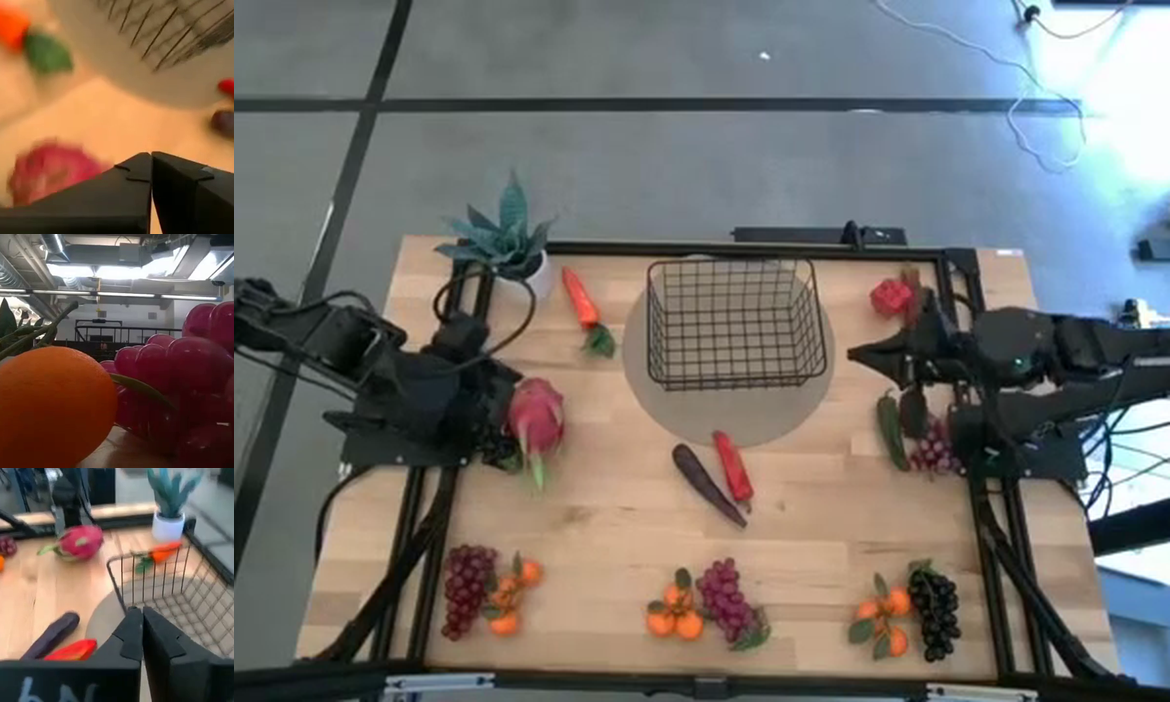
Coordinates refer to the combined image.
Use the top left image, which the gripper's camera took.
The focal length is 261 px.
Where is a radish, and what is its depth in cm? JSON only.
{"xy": [47, 170], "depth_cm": 20.9}
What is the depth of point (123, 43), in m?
0.376
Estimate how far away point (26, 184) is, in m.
0.208
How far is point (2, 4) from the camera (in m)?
0.327
